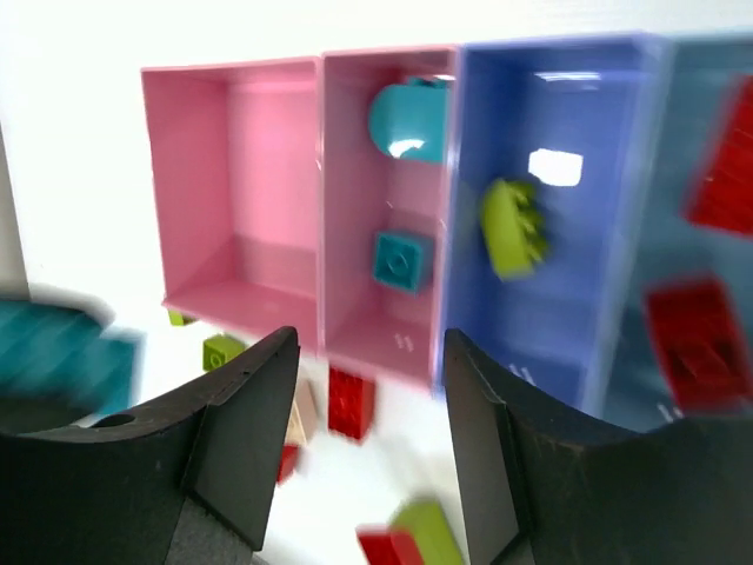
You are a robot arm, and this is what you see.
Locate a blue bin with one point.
(553, 296)

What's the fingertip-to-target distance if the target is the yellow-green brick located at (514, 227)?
Estimated at 12.7 cm.

